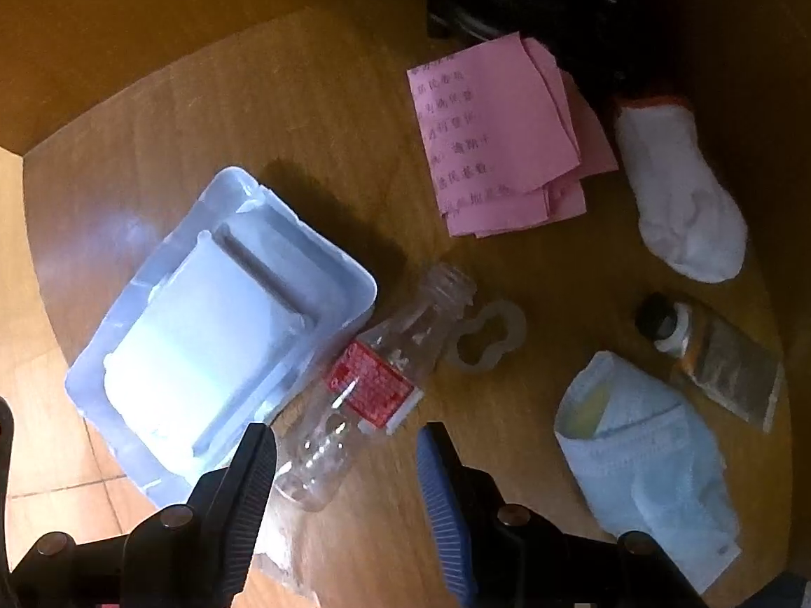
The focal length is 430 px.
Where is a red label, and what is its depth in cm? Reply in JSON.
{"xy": [381, 389], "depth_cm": 13.6}
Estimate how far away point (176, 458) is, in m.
0.149
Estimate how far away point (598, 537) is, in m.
0.149
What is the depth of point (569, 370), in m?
0.158
